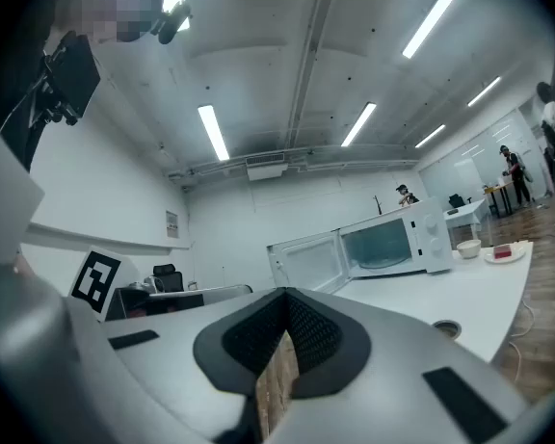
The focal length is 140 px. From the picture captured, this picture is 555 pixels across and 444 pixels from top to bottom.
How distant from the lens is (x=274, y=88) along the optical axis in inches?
72.21

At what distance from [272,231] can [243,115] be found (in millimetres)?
2533

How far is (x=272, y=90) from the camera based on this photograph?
6.116ft

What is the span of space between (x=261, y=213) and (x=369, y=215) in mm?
2935

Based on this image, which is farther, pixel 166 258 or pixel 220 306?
pixel 166 258

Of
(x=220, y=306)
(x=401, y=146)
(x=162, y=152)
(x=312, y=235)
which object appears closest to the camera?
(x=220, y=306)

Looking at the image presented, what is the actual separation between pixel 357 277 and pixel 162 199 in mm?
3532

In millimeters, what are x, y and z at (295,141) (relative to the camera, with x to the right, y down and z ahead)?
(404, -1917, 3163)

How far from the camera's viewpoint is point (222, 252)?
337.5cm

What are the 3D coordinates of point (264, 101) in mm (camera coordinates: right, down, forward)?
(-247, -2036, 2051)

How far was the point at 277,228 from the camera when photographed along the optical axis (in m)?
3.518

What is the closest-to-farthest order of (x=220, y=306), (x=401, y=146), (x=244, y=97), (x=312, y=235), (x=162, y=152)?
(x=220, y=306)
(x=312, y=235)
(x=244, y=97)
(x=162, y=152)
(x=401, y=146)

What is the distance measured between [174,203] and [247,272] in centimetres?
235.7

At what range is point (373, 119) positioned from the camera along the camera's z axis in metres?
2.804

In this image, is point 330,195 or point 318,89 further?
point 330,195

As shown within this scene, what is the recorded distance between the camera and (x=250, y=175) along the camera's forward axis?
11.108 ft

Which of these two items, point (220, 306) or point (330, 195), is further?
point (330, 195)

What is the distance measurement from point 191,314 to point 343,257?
66.9 centimetres

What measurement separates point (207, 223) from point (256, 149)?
2182mm

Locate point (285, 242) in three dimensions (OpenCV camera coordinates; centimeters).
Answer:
(2.8, 6.9, 49.0)

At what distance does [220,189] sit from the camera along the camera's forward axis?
3716mm

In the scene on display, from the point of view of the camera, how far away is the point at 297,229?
352.3cm

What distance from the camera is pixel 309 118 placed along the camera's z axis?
273.7cm
